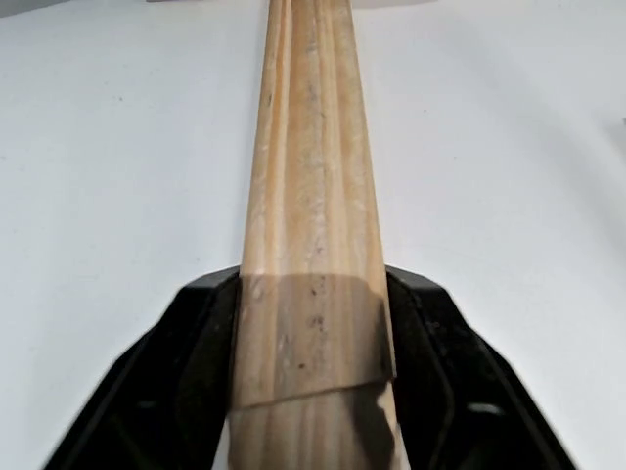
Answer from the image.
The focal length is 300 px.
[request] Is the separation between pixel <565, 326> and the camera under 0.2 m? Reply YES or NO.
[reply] YES.
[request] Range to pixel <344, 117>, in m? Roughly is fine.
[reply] About 0.10 m.
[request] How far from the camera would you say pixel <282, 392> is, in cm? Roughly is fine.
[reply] About 7 cm.
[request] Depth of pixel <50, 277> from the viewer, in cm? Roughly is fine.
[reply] About 10 cm.
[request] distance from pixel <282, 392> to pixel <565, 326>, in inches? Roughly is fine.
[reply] About 3 in.
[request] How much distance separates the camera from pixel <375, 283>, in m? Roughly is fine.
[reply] About 0.08 m.
